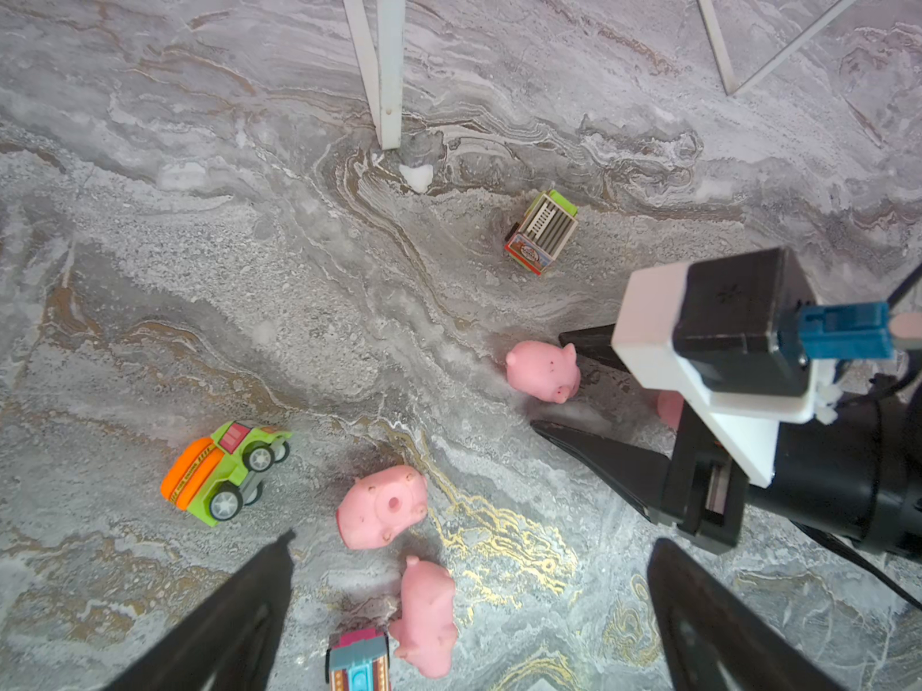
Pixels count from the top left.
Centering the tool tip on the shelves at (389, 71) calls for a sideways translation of 3.8 cm to the left.
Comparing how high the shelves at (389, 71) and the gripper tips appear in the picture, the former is higher.
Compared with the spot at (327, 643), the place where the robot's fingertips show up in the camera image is higher.
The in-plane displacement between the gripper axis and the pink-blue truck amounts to 5.0 cm to the left and 11.1 cm down.
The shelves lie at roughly 18.3 cm from the camera.
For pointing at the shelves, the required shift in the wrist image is up.
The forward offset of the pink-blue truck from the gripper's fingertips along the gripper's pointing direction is 3.2 cm.
